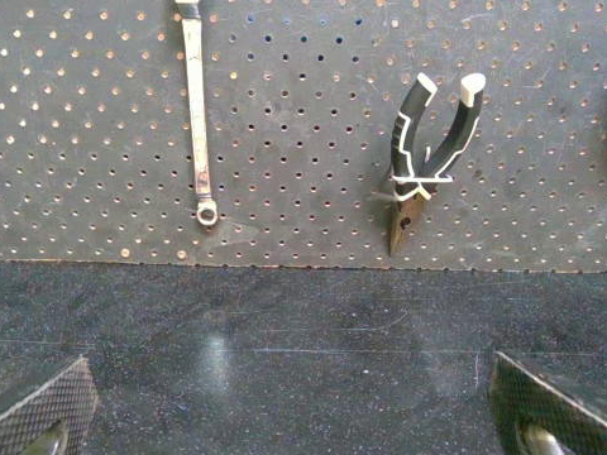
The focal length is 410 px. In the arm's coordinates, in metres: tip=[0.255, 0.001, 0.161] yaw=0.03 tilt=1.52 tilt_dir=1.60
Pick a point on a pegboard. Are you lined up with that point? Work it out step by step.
Pegboard: pixel (38, 134)
Where the gripper would land if lowered straight down: below the image
Error right in the image ≈ -0.210 m
Error up in the image ≈ 0.244 m
Image right, in the arm's axes = (cos(yaw), sin(yaw)) = (cos(0.03), sin(0.03)) = (1.000, 0.030)
Image up, in the arm's axes = (-sin(yaw), cos(yaw)) = (-0.030, 1.000)
Move = error right * image right + error up * image up = -0.210 * (1.000, 0.030) + 0.244 * (-0.030, 1.000) = (-0.217, 0.238) m
Goal = tip + move = (0.255, 0.001) + (-0.217, 0.238) = (0.038, 0.239) m
Length of the move = sqrt((-0.217)^2 + 0.238^2) = 0.322 m
Lined up (within 0.02 m)? 0.322 >= 0.02, so no
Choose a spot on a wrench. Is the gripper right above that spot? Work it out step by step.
Wrench: pixel (204, 219)
Where the gripper would land if lowered straight down: below the image
Error right in the image ≈ -0.079 m
Error up in the image ≈ 0.247 m
Image right, in the arm's axes = (cos(yaw), sin(yaw)) = (cos(0.03), sin(0.03)) = (1.000, 0.030)
Image up, in the arm's axes = (-sin(yaw), cos(yaw)) = (-0.030, 1.000)
Move = error right * image right + error up * image up = -0.079 * (1.000, 0.030) + 0.247 * (-0.030, 1.000) = (-0.086, 0.245) m
Goal = tip + move = (0.255, 0.001) + (-0.086, 0.245) = (0.169, 0.246) m
Length of the move = sqrt((-0.086)^2 + 0.245^2) = 0.260 m
Lined up (within 0.02 m)? 0.260 >= 0.02, so no
